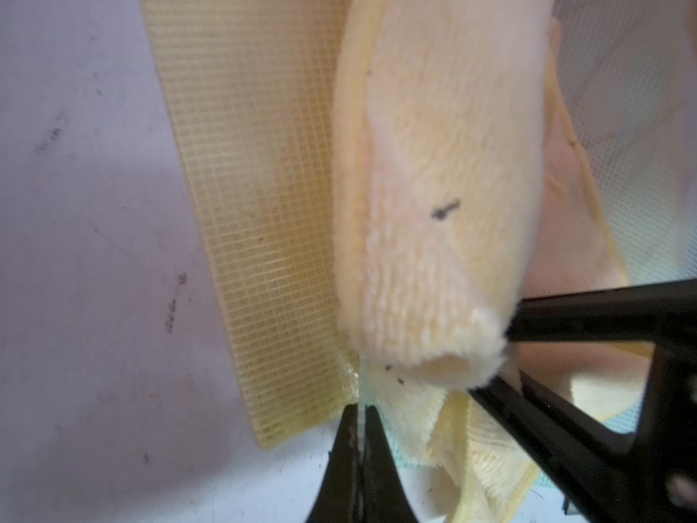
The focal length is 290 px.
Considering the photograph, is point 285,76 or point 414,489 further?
point 414,489

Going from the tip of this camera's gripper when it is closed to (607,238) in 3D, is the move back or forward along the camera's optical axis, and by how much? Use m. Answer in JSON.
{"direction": "forward", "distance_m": 0.028}

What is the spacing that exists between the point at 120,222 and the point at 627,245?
0.196 metres

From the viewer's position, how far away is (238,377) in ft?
0.327

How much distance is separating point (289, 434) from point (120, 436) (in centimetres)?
5.1

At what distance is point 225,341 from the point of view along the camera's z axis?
0.097 metres

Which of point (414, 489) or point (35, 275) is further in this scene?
point (414, 489)

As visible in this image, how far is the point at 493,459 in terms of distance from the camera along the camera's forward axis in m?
0.119

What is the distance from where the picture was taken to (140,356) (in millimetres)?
90

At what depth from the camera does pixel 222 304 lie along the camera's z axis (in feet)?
0.313

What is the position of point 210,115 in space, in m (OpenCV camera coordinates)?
(-0.041, -0.040, 0.087)

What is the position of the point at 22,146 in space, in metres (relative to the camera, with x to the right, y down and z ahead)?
(-0.083, -0.027, 0.076)

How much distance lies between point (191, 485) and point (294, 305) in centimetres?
6.4

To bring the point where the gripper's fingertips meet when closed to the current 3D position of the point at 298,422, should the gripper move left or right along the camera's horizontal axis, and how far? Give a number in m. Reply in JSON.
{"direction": "left", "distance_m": 0.021}

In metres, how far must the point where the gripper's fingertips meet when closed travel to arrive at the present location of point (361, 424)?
0.014

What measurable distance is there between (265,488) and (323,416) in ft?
0.099

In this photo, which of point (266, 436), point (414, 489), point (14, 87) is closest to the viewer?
point (14, 87)

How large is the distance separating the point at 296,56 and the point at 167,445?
122 millimetres

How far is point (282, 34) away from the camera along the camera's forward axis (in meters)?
0.090

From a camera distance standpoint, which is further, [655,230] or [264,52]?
[655,230]

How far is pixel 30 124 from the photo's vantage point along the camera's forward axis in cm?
7.6

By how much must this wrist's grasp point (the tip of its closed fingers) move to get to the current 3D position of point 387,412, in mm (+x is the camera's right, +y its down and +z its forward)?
(12, 4, 15)

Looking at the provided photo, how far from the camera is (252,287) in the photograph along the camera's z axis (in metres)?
0.098

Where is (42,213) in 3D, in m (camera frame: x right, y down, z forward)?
(-0.080, -0.012, 0.079)

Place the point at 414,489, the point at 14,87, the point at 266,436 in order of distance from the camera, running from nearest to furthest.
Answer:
the point at 14,87, the point at 266,436, the point at 414,489

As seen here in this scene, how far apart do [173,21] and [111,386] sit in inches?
3.93

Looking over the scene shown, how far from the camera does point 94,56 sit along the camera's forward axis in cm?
7.8
